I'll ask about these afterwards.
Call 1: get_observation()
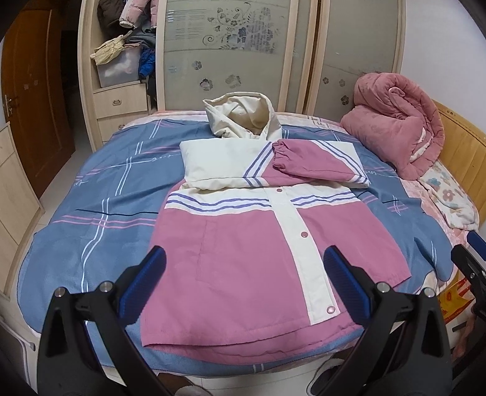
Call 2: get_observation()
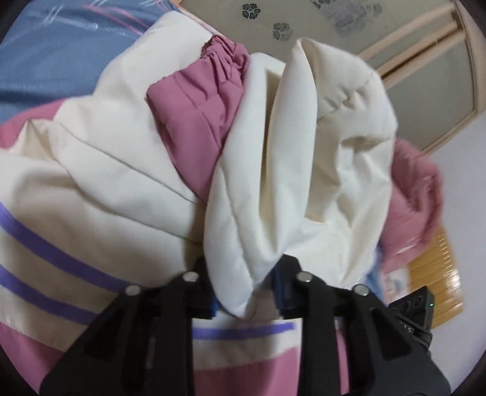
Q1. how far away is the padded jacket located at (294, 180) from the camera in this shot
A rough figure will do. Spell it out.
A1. Nine centimetres

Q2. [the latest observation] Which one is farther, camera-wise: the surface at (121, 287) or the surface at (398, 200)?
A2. The surface at (398, 200)

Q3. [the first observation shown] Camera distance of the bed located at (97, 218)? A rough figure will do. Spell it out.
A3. Thirty-seven centimetres

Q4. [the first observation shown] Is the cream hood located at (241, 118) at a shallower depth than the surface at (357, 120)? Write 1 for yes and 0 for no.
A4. 1

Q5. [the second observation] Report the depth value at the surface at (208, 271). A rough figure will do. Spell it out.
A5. Eight centimetres

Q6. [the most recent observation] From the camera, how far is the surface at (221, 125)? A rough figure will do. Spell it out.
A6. Nine centimetres

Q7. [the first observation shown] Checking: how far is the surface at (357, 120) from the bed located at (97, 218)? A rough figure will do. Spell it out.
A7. One hundred thirty-one centimetres

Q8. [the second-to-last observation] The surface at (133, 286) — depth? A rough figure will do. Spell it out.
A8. Seven centimetres

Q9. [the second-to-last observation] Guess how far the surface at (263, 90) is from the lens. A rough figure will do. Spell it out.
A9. One hundred eight centimetres

